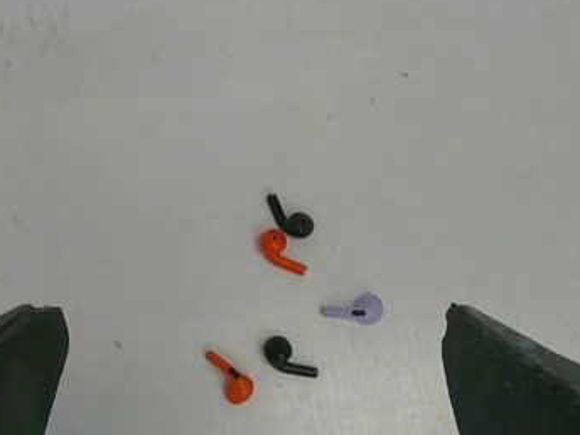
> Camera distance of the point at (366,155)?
From where the picture was taken, the point at (366,155) is about 399 millimeters away.
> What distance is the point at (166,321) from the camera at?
The camera sees the point at (166,321) at a depth of 358 millimeters.
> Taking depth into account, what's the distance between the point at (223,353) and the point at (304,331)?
Measured point to point, the point at (223,353) and the point at (304,331) are 46 millimeters apart.
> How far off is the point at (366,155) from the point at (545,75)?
The point at (366,155) lies at a distance from the point at (545,75) of about 131 millimeters.
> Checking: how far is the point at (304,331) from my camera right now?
Relative to the camera, the point at (304,331) sits at a depth of 366 millimeters.
